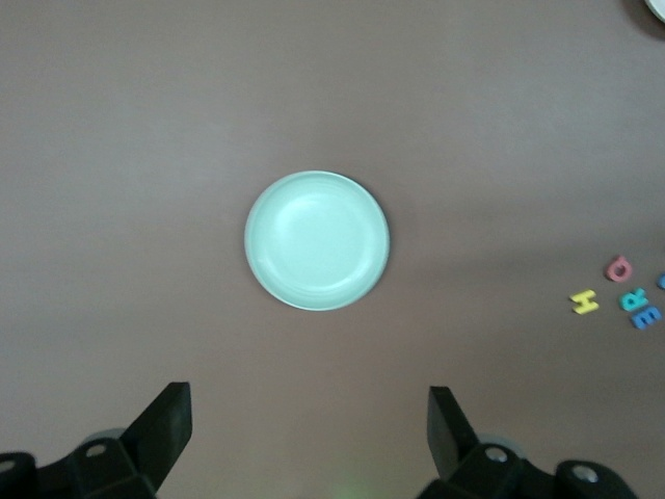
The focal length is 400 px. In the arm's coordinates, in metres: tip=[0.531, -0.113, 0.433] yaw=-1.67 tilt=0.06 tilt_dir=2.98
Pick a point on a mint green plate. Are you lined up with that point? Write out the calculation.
Mint green plate: at (317, 241)
Where the gripper would land: (330, 251)
Error right in the picture ≈ -0.019 m
Error up in the picture ≈ 0.015 m
Picture right, in the arm's axes = (cos(yaw), sin(yaw)) = (cos(-1.67), sin(-1.67)) = (-0.099, -0.995)
Picture up, in the arm's axes = (-sin(yaw), cos(yaw)) = (0.995, -0.099)
Move = error right · picture right + error up · picture up = -0.019 · (-0.099, -0.995) + 0.015 · (0.995, -0.099) = (0.017, 0.017) m
Goal = tip + move = (0.531, -0.113) + (0.017, 0.017) = (0.548, -0.096) m
Length of the move = √(0.017² + 0.017²) = 0.024 m
Lined up (within 0.02 m)? 0.024 ≥ 0.02, so no
